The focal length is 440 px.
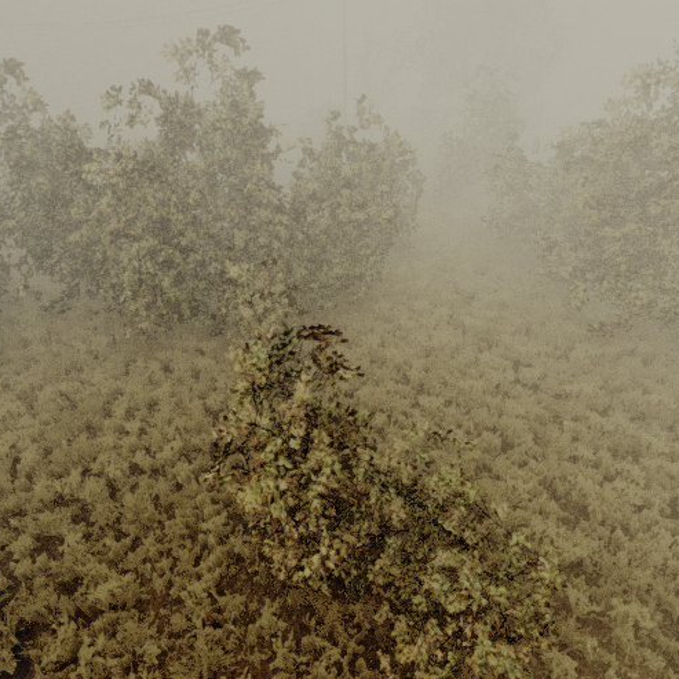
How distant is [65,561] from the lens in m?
6.92

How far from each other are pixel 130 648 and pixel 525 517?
6680 millimetres

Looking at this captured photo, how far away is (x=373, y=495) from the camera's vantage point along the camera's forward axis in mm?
5470

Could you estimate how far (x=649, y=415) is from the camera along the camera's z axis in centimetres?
1014

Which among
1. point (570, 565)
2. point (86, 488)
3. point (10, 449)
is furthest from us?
point (10, 449)

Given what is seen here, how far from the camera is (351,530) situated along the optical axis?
18.7ft

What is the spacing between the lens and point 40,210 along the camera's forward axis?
492 inches

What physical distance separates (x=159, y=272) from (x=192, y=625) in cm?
759

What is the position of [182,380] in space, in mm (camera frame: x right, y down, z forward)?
(-4294, 1118, 11715)

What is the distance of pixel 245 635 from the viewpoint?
6443 millimetres

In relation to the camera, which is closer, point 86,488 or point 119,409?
point 86,488

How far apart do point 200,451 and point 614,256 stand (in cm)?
1075

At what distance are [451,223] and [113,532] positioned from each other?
18.4 m

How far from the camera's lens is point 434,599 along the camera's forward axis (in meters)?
5.20

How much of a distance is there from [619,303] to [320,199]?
8767 mm

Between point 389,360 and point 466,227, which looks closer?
point 389,360

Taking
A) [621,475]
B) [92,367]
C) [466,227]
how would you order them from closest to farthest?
[621,475] → [92,367] → [466,227]

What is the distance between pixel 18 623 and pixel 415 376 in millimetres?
9039

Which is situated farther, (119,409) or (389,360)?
(389,360)

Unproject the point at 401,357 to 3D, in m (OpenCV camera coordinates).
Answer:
(1.61, 0.48, 11.88)

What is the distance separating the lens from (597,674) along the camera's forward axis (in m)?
6.11

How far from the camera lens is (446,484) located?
5.57 metres
